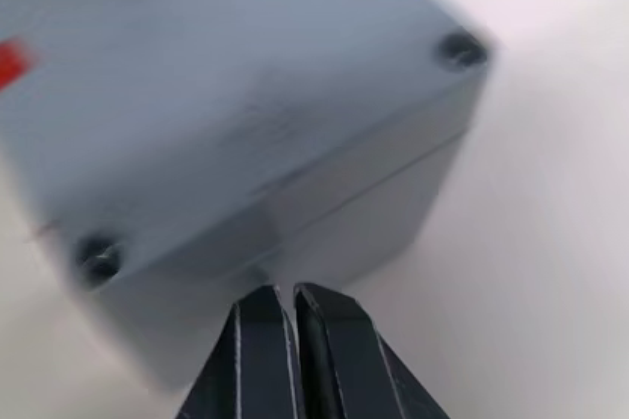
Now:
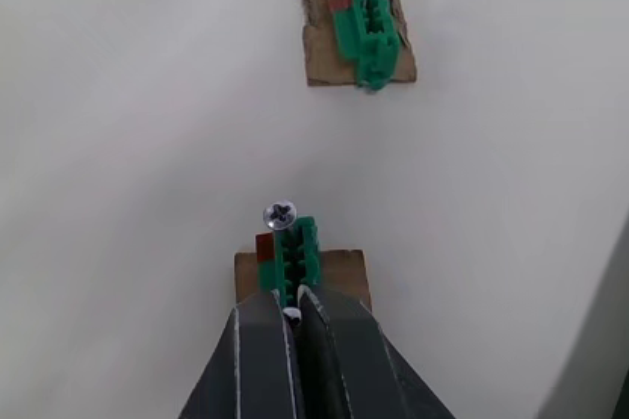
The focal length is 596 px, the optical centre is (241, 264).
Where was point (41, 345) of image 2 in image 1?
out of view
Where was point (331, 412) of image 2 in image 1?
on the gripper
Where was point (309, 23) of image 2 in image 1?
out of view
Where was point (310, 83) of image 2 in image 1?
out of view
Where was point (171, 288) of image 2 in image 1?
out of view
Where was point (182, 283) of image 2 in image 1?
out of view
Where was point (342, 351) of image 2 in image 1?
on the gripper
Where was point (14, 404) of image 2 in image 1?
out of view
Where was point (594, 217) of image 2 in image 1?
out of view
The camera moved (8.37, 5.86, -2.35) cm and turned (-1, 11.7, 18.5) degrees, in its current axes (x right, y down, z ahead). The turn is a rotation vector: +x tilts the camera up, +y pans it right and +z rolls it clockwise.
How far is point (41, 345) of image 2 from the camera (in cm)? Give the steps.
In image 1: out of view, so can't triangulate
Depth: about 12.3 cm
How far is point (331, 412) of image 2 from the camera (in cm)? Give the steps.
In image 1: it moves with the camera, so can't triangulate
Depth: about 6.8 cm
